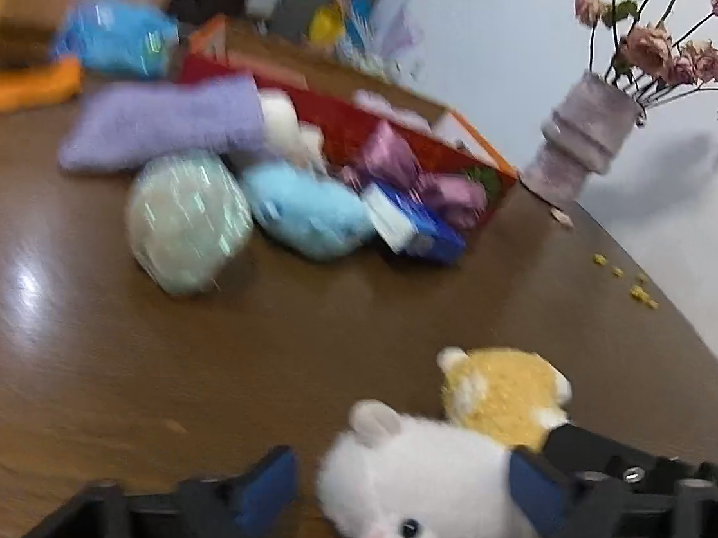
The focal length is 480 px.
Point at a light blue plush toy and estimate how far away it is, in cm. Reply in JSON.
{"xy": [314, 216], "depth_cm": 27.2}
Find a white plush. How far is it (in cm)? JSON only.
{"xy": [429, 477], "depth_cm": 13.9}
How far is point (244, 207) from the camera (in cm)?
21.7
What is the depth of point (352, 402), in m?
0.224
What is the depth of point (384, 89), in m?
0.559
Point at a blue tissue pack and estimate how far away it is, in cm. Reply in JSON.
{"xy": [404, 222], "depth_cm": 31.5}
